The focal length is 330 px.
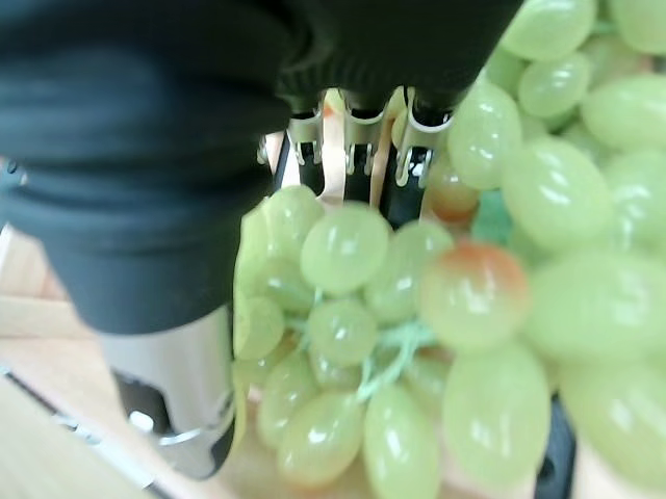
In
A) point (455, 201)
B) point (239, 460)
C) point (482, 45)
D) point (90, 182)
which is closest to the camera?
point (90, 182)

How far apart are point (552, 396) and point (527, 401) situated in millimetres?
15

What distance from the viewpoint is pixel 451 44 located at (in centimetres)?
6.1

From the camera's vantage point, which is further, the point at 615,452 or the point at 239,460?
the point at 239,460

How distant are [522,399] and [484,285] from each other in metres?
0.028

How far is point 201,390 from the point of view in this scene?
2.66 inches

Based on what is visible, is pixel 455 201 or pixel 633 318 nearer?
pixel 633 318

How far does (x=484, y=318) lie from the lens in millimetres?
81

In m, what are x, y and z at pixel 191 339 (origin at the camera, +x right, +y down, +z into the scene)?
(-0.023, 0.014, 0.061)

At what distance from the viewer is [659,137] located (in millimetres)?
94

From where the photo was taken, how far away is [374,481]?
92 mm

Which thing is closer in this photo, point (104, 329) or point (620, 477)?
point (104, 329)

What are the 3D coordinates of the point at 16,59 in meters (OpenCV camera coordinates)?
(-0.033, -0.022, 0.035)

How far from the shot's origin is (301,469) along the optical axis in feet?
0.311

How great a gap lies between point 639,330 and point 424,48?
0.074 metres

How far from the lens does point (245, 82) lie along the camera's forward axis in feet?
0.152

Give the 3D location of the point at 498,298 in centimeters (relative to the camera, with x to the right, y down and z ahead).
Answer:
(4.4, 0.8, 8.1)

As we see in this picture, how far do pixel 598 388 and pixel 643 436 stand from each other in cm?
1.2

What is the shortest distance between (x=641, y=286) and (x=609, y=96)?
67 millimetres

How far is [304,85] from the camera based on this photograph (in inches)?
2.78

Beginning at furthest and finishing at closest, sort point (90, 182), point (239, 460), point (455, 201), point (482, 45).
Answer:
1. point (455, 201)
2. point (239, 460)
3. point (482, 45)
4. point (90, 182)

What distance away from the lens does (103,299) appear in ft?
0.170

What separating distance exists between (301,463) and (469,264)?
0.238ft
